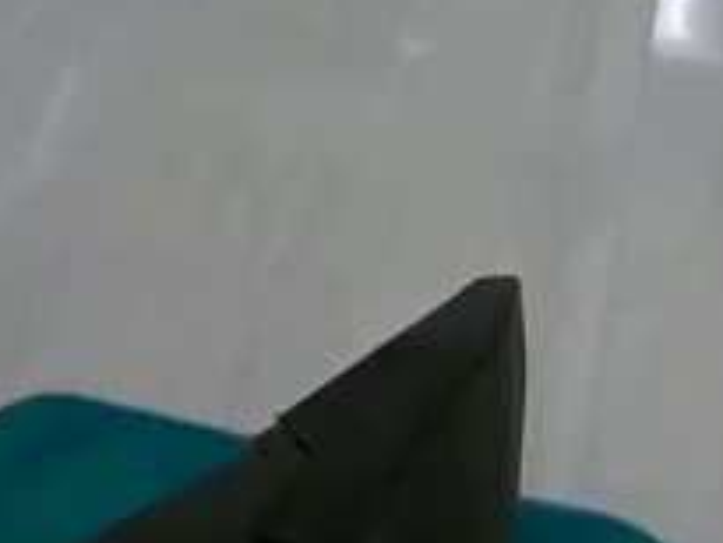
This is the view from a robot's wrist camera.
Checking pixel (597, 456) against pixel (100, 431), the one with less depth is pixel (100, 431).
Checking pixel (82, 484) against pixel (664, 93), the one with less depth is pixel (82, 484).
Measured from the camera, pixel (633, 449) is 9.3 inches away.
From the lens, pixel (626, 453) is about 9.3 inches away.
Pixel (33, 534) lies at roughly 8.2 inches from the camera.
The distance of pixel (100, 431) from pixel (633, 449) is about 4.0 inches.
